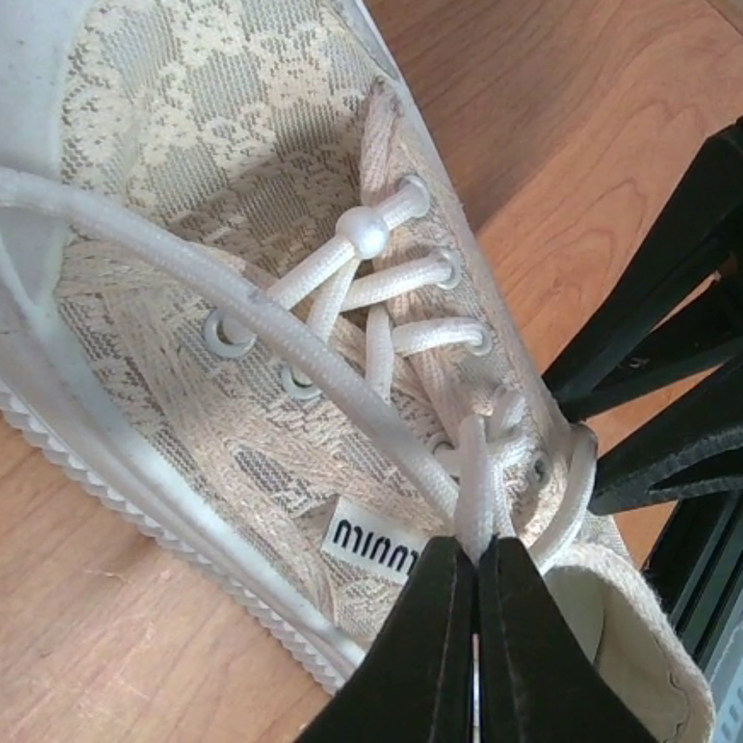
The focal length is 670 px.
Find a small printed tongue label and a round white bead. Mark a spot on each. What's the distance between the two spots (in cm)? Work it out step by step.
Small printed tongue label: at (380, 551), depth ≈ 12.7 cm
Round white bead: at (362, 230), depth ≈ 12.1 cm
Offset across the image ≈ 6.0 cm
Depth offset = 12.7 − 12.1 = 0.6 cm
Distance = √(offset across the image² + depth offset²) = √(6.0² + 0.6²) = 6.0 cm
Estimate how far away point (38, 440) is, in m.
0.13
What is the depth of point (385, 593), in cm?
13.2
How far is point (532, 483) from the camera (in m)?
0.14
